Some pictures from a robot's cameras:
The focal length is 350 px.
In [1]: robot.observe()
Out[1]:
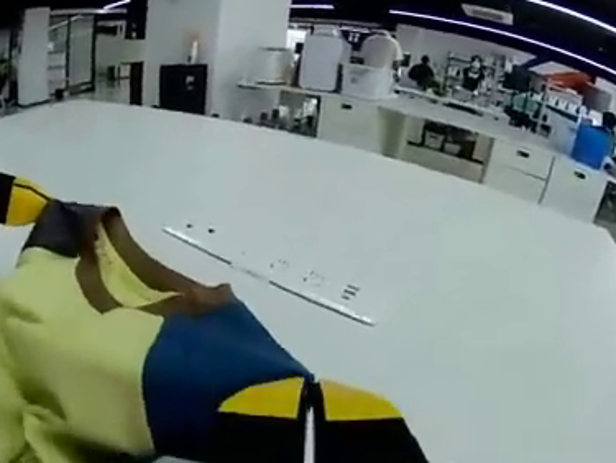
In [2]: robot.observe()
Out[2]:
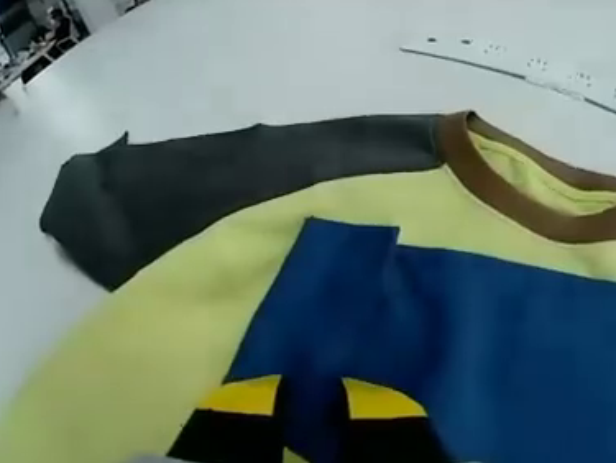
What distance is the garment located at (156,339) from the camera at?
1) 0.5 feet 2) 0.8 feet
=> 1
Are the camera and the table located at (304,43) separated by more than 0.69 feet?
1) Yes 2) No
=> 1
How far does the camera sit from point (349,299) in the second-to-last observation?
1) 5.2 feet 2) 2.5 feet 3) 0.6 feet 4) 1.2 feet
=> 4
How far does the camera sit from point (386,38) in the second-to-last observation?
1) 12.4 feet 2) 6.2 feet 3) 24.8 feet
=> 1
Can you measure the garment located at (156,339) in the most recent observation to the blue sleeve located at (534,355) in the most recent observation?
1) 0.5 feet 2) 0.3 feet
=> 1
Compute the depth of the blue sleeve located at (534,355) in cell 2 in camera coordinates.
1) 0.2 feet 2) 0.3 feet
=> 2
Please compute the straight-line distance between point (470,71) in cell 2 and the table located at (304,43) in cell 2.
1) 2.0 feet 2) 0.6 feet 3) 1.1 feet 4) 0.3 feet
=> 2
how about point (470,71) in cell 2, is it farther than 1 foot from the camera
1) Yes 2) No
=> 2
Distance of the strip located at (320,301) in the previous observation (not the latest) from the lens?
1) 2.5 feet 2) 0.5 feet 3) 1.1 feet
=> 3
